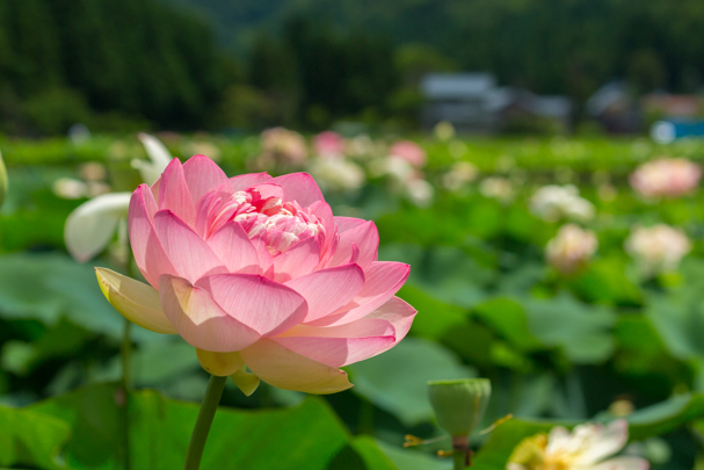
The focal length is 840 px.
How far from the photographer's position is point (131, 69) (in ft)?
111

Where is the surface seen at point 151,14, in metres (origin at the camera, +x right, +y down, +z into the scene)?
(-8.64, -9.47, 36.50)

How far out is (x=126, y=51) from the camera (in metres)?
34.3

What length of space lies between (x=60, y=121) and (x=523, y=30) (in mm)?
47416

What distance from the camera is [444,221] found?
3.17 m

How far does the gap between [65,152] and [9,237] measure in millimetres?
8120

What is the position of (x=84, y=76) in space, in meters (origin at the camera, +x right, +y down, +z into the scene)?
(-10.43, -6.17, 32.87)

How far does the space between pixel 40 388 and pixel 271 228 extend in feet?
5.09

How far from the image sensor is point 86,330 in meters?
1.55

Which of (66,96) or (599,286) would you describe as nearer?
(599,286)

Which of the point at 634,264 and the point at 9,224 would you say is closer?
the point at 9,224

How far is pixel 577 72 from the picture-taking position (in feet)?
189

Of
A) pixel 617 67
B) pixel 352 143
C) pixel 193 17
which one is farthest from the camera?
pixel 617 67

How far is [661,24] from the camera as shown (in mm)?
57776

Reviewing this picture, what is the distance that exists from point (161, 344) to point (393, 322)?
1.26m

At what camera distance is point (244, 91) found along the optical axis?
3648 cm

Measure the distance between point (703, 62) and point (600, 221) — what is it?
5749 centimetres

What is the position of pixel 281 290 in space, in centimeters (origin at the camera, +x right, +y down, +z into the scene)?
(-3, 2, 34)

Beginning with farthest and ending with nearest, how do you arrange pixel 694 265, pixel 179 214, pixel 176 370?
pixel 694 265 → pixel 176 370 → pixel 179 214

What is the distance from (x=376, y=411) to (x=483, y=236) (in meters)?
2.02

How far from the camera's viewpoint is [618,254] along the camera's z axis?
309 centimetres

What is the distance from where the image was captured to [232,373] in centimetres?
38

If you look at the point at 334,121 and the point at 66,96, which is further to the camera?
the point at 334,121
